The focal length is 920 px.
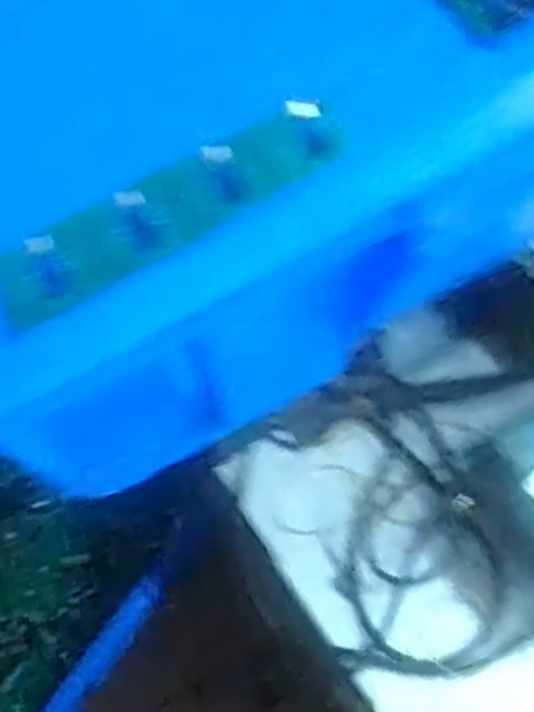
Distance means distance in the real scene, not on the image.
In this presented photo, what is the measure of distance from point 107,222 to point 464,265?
0.26 meters

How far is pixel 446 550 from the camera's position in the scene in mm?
625

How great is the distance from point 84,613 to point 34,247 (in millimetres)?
534

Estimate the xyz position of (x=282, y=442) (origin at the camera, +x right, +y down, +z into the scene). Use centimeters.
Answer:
(1.0, 6.0, 64.6)

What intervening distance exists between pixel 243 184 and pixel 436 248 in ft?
0.60

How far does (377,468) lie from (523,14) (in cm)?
29.6

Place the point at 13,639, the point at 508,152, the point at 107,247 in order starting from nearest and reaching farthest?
the point at 107,247 → the point at 508,152 → the point at 13,639

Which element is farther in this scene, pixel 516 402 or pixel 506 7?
pixel 516 402

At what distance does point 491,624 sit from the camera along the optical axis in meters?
0.60

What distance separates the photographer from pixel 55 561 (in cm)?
86.5

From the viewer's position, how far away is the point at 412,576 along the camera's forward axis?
1.899 ft

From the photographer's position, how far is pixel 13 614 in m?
0.85

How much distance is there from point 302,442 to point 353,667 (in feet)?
0.50

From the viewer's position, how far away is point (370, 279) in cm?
61.1

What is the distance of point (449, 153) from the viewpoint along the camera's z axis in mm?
552

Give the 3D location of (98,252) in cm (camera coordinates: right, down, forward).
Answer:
(-8.1, -5.0, 43.9)

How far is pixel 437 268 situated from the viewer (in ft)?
1.96

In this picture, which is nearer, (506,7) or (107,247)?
(107,247)

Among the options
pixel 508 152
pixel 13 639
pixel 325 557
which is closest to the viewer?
pixel 508 152

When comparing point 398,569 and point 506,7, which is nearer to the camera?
point 506,7

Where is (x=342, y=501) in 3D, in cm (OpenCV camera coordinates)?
(5.1, 9.8, 62.7)

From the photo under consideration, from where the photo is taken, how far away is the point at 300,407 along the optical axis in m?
0.64

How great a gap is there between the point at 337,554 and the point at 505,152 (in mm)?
275
